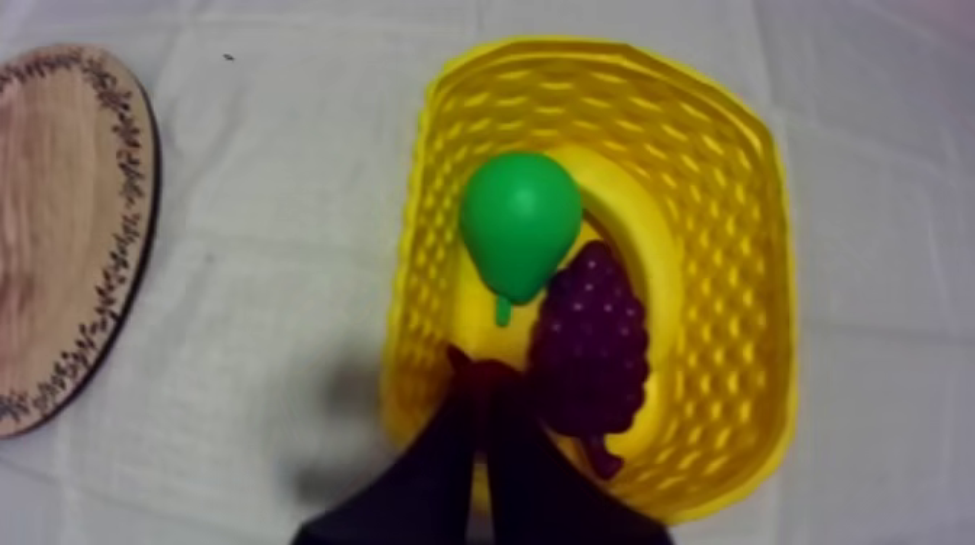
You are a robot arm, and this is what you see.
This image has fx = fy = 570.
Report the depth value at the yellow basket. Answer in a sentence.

Measured from the camera, the yellow basket is 11.6 in away.

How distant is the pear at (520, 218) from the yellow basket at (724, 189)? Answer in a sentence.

Measured point to point, the yellow basket and the pear are 4.6 in apart.

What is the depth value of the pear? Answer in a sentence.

In this image, the depth of the pear is roughly 10.8 in.

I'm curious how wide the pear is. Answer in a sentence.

The span of the pear from edge to edge is 2.4 in.

